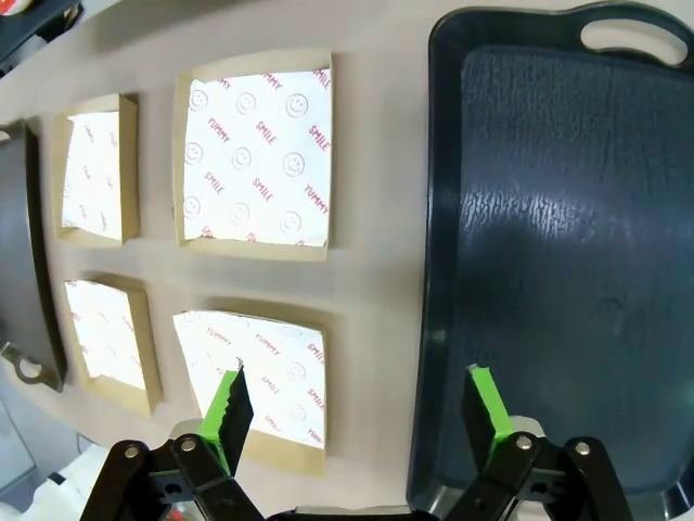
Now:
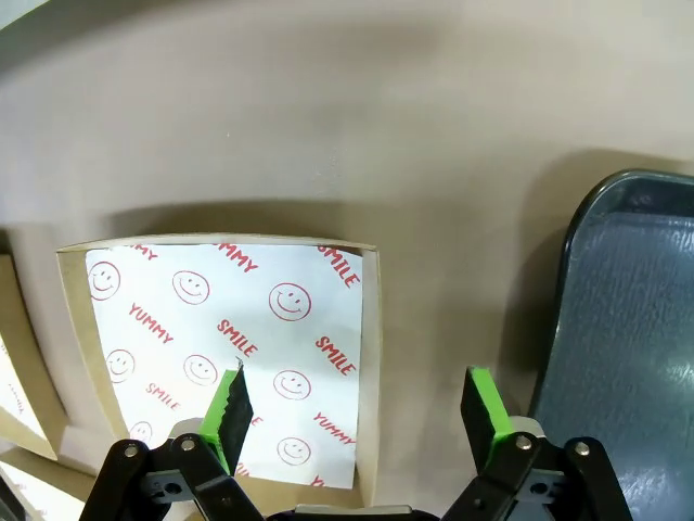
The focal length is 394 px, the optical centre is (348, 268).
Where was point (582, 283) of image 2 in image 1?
[469, 87]
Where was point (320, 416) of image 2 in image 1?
[308, 187]
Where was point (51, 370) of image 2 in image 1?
[141, 185]
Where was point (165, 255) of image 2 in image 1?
[235, 86]
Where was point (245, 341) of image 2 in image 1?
[270, 134]
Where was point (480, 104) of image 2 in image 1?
[396, 0]
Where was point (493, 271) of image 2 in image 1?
[409, 82]
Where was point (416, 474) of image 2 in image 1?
[373, 250]
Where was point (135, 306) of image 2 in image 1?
[211, 120]
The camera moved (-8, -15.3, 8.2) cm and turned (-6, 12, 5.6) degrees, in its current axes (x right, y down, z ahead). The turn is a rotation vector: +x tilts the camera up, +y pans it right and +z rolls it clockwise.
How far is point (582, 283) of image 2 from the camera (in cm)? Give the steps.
In image 1: (469, 87)
Lens distortion: too large to triangulate
Depth by eye ≈ 14.5 cm
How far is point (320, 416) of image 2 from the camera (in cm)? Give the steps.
In image 1: (308, 187)
Lens distortion: small
Corrected for the turn = (308, 187) rotated by (6, -12, -5.6) degrees = (209, 147)
Shift in y = 147 − 416 = -269 px
Pixels from centre = 147 − 268 = -121 px
Depth = (focal length × move down − pixels from centre × move ahead) ÷ shift = (394 × (-15.3) − (-121) × 8.2) ÷ (-269) = (-6028.2 − (-992.2)) ÷ (-269) = -5036 ÷ (-269) = 18.7 cm
